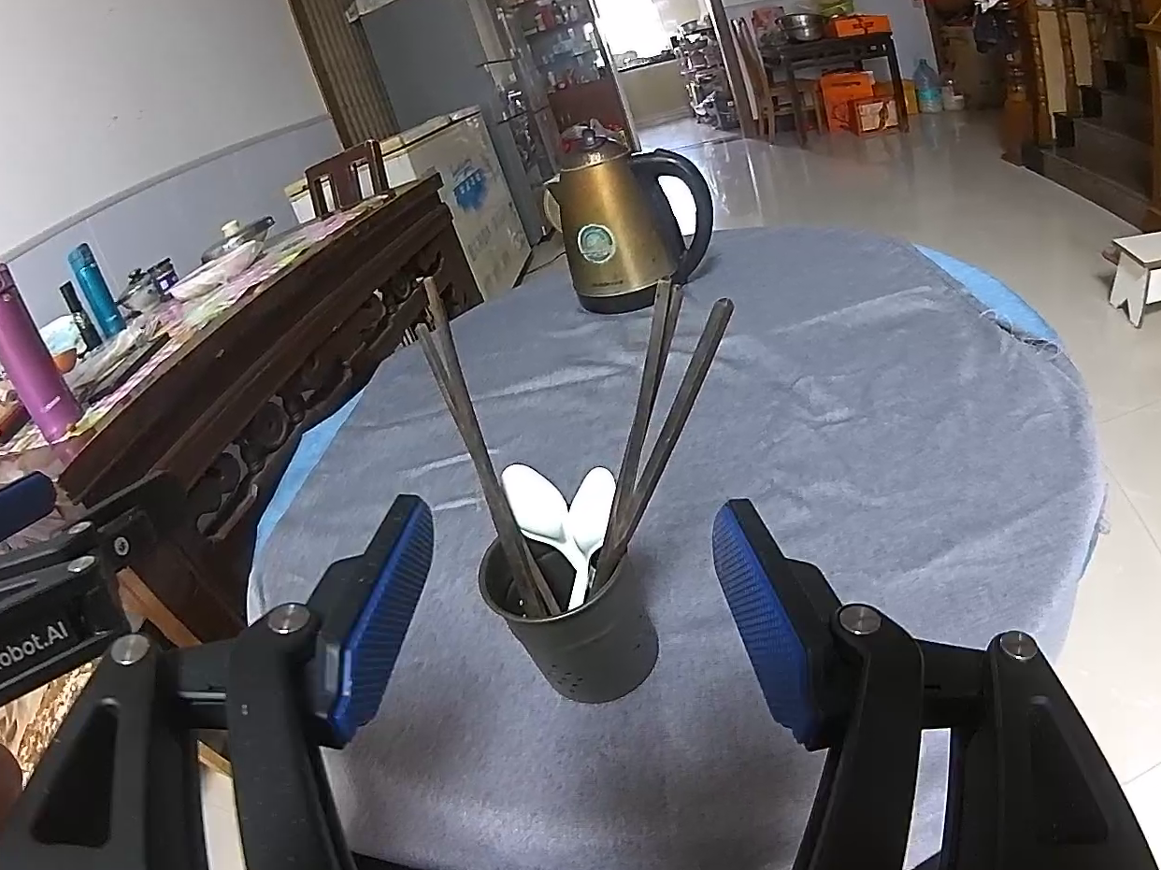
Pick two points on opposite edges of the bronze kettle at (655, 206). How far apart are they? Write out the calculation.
True size ≈ 19.6 cm
Edge pixels: (562, 231), (709, 193)
Apparent size = √((709 − 562)² + (231 − 193)²) = 152 px
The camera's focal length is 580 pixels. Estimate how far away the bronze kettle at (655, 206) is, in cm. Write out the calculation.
Distance from the camera = focal length × true size / apparent size = 580 × 19.6 / 152 = 74.8 cm
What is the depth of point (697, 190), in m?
0.683
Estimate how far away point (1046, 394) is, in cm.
35.8
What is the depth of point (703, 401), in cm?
52.7
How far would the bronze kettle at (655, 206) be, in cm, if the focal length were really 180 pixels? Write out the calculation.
Distance from the camera = focal length × true size / apparent size = 180 × 19.6 / 152 = 23.2 cm
